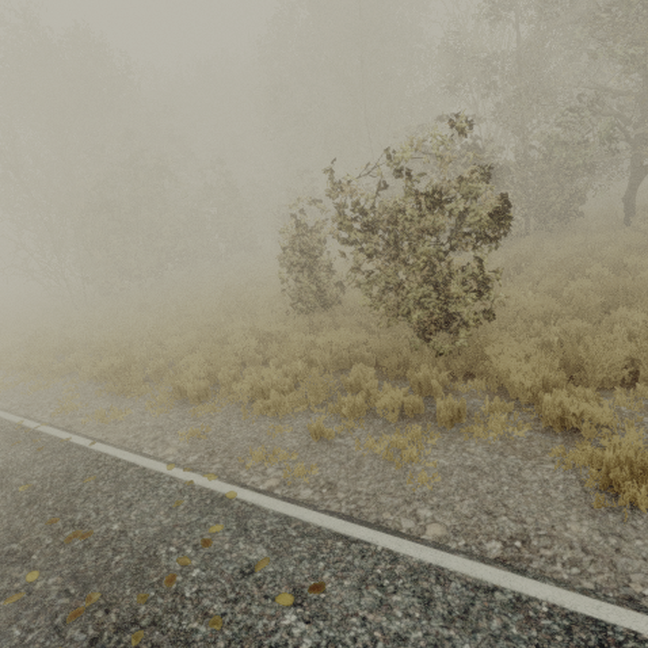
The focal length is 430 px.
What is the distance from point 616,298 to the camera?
29.2ft

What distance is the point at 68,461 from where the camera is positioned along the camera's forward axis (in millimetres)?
6117

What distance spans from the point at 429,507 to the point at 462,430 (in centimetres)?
147

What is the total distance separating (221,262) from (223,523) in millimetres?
27023

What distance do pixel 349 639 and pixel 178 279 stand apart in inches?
844

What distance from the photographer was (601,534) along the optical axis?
3.75 metres

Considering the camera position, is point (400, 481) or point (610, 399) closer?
point (400, 481)

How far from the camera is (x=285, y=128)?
25856mm

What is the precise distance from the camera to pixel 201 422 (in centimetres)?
705

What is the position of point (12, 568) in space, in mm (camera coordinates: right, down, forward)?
(-3082, 2425, 4070)

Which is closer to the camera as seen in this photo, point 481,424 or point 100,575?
point 100,575

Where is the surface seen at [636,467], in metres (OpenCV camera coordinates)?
(2.91, 1.35, 4.16)

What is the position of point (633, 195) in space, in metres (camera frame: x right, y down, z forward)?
(10.73, -4.42, 15.78)

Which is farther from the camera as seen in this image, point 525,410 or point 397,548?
point 525,410

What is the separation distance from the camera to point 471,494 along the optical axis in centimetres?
446

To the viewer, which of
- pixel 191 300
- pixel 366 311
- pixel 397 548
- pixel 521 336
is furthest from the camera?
pixel 191 300

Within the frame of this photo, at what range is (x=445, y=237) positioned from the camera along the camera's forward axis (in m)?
15.2

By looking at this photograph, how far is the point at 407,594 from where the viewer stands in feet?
10.7

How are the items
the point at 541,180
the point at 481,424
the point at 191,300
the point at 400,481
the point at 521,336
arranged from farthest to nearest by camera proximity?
the point at 191,300
the point at 541,180
the point at 521,336
the point at 481,424
the point at 400,481

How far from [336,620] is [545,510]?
2.25 meters

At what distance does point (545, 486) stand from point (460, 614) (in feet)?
6.24

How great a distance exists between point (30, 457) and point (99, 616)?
13.3 ft
